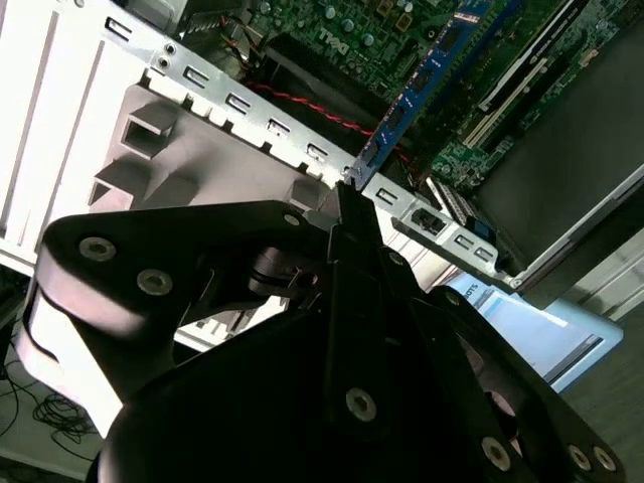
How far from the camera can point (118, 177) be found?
1.186ft

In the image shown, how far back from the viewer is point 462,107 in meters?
0.283

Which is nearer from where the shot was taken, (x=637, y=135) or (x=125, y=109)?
(x=637, y=135)

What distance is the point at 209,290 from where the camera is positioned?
9.9cm

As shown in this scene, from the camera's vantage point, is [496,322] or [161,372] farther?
[496,322]

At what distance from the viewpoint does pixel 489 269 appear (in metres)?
0.232

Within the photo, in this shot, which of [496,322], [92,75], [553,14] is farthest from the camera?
[496,322]

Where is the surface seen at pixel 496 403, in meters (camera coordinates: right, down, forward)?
(0.045, 0.042, 0.102)

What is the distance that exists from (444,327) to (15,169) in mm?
455

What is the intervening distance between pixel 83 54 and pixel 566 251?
396 millimetres

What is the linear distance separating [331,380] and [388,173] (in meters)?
0.168

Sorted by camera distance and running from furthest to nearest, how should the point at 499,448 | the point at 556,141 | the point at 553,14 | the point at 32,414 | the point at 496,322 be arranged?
1. the point at 32,414
2. the point at 496,322
3. the point at 556,141
4. the point at 553,14
5. the point at 499,448

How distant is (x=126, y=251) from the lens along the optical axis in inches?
3.00

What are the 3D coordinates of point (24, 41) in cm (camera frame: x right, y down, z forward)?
(-24.9, -16.6, 33.1)

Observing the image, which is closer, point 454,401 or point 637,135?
point 454,401

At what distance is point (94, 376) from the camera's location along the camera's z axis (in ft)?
0.221

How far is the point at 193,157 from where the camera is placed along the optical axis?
14.80 inches

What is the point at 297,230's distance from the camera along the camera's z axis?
109mm

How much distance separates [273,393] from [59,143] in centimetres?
41.0

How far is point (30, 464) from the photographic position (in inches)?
73.87

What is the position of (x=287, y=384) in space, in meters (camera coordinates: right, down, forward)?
(-0.006, 0.025, 0.069)
